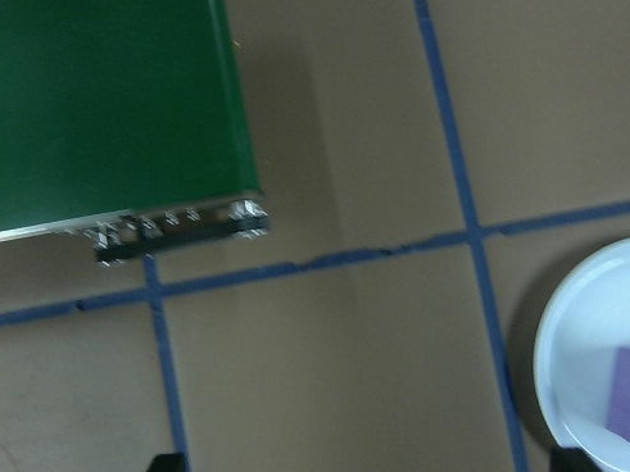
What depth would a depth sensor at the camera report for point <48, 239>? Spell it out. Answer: forty-five centimetres
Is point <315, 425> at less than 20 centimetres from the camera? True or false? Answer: false
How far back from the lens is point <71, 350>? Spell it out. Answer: forty-five centimetres
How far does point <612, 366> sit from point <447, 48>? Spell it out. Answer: twenty-six centimetres
